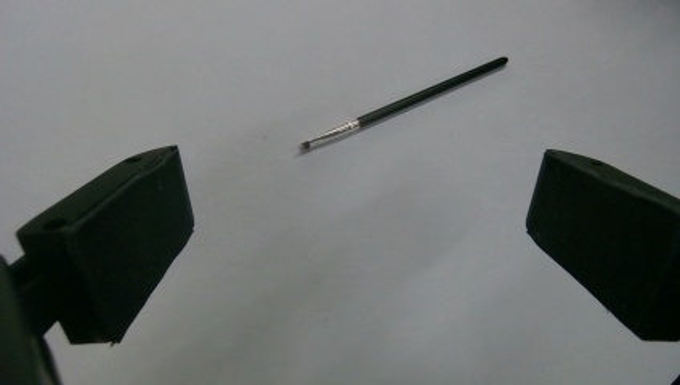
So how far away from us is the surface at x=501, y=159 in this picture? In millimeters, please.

192 mm.

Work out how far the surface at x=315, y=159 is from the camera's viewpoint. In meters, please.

0.184 m.

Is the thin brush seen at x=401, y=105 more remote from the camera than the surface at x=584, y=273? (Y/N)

Y.

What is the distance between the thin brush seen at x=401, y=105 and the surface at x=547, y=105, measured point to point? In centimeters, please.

9.3 cm.

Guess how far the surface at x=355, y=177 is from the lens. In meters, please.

0.180 m.

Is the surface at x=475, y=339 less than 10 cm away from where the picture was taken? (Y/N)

N.

